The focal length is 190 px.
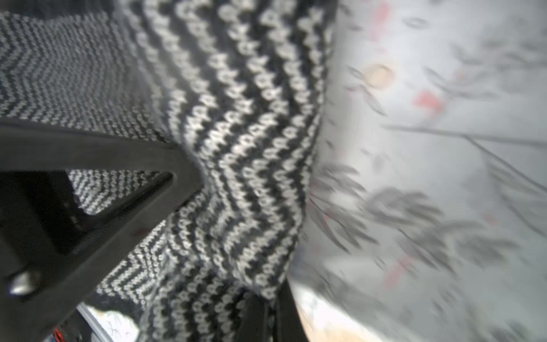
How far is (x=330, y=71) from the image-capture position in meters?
0.082

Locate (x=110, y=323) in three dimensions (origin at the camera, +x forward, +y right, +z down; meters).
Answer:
(0.220, -0.184, 0.164)

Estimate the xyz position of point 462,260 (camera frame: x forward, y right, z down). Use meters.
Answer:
(0.072, 0.073, 0.032)

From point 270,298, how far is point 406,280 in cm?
5.8

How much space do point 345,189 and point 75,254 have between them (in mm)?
105

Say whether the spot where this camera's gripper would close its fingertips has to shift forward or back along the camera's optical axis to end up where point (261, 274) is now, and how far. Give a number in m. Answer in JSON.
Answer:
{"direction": "back", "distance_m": 0.018}

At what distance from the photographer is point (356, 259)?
0.292ft

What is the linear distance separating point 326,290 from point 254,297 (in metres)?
0.043

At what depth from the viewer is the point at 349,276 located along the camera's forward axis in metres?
0.091

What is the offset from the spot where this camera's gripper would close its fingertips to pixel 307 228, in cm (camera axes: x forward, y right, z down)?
(0.2, 1.8, -2.4)

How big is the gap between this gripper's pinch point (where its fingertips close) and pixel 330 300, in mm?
32

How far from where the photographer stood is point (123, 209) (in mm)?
76

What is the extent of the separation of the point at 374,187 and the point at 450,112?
3.6 centimetres

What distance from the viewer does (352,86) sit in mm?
80

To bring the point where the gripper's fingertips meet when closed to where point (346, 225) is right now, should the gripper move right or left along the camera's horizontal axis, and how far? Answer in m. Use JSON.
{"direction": "right", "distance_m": 0.034}

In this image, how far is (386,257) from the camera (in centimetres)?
8.3

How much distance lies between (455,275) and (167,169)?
12.0 centimetres

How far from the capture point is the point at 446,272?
7.5 cm

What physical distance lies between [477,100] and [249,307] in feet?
0.338

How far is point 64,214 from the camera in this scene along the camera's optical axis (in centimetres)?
6.7

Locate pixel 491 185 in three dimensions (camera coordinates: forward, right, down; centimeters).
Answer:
(6.6, 7.6, 0.5)

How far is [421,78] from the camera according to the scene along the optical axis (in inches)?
2.75
